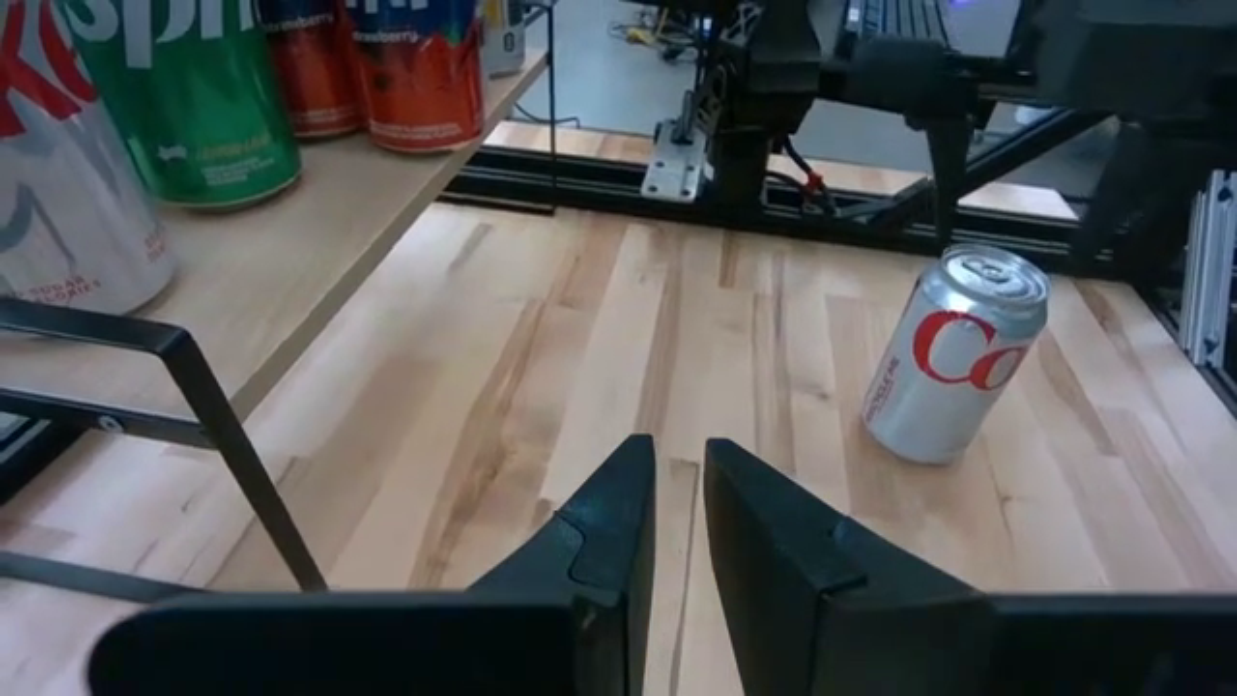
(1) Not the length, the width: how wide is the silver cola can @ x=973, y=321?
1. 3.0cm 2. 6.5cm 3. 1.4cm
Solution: 2
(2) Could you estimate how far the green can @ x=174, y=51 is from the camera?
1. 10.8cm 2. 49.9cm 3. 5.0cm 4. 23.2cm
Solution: 4
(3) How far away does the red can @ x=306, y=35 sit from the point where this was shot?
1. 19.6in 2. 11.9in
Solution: 2
